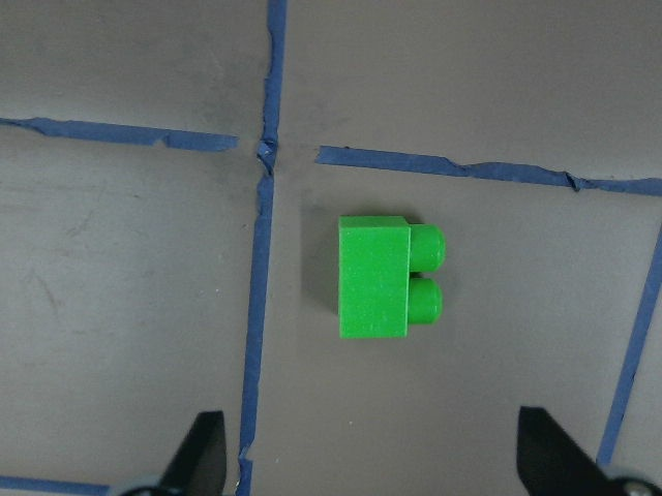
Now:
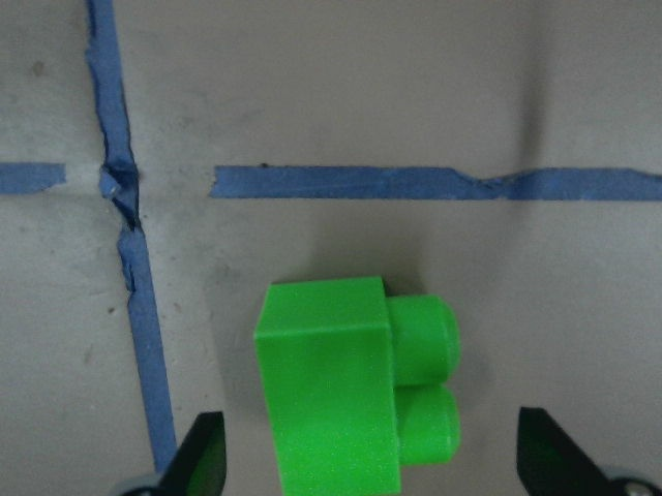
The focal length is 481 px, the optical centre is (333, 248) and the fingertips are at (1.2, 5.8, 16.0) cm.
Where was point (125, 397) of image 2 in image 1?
[240, 284]
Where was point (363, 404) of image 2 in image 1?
[391, 276]
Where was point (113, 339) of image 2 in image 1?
[241, 244]
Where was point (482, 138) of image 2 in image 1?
[462, 143]
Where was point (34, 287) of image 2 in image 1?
[204, 207]
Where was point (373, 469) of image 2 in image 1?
[393, 319]
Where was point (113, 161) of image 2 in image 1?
[266, 137]
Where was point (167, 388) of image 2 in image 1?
[266, 280]
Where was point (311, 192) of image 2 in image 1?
[369, 164]
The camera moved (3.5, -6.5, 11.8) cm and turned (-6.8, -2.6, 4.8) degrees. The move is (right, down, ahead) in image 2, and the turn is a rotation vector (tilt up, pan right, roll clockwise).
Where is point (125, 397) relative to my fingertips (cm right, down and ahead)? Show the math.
In image 1: (240, 284)
Lens distortion: small
With the camera's turn undone = (240, 284) rotated by (6.8, 2.6, -4.8) degrees = (264, 234)
Shift in y = 234 - 397 = -163 px
Pixels from centre = 234 - 248 = -14 px
Depth = (focal length × move down - pixels from centre × move ahead) / shift = (481 × (-6.5) - (-14) × 11.8) / (-163) = (-3126.5 - (-165.2)) / (-163) = -2961.3 / (-163) = 18.2 cm
Right of the camera = (x - centre x) × depth / focal length = (125 - 333) × 18.2 / 481 = -7.9 cm
Down from the camera = (y - centre y) × depth / focal length = (397 - 248) × 18.2 / 481 = 5.6 cm
From the fingertips = (right, down, depth) - fingertips = (-7.9, 5.6, 18.2) - (1.2, 5.8, 16.0) = (-9.1, -0.2, 2.2) cm
Between the fingers? no
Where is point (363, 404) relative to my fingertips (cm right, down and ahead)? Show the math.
In image 1: (391, 276)
Lens distortion: small
With the camera's turn undone = (391, 276) rotated by (6.8, 2.6, -4.8) degrees = (413, 213)
Shift in y = 213 - 404 = -191 px
Pixels from centre = 213 - 248 = -35 px
Depth = (focal length × move down - pixels from centre × move ahead) / shift = (481 × (-6.5) - (-35) × 11.8) / (-191) = (-3126.5 - (-413)) / (-191) = -2713.5 / (-191) = 14.2 cm
Right of the camera = (x - centre x) × depth / focal length = (363 - 333) × 14.2 / 481 = 0.9 cm
Down from the camera = (y - centre y) × depth / focal length = (404 - 248) × 14.2 / 481 = 4.6 cm
From the fingertips = (right, down, depth) - fingertips = (0.9, 4.6, 14.2) - (1.2, 5.8, 16.0) = (-0.3, -1.2, -1.8) cm
Between the fingers? maybe
